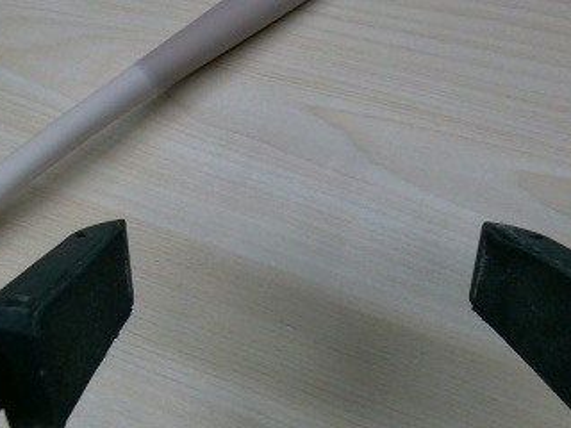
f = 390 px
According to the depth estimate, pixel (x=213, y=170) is 6.2 inches from the camera.
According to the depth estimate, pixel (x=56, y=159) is 6.2 inches from the camera.
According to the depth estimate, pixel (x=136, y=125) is 6.5 inches from the camera.
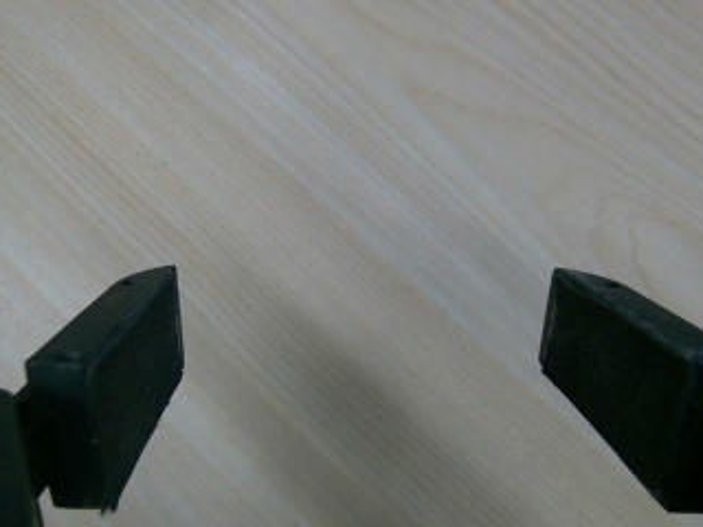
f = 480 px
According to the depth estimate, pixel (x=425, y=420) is 5.7 inches from the camera.
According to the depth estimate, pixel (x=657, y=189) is 6.7 inches from the camera.
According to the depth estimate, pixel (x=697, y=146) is 7.0 inches from the camera.
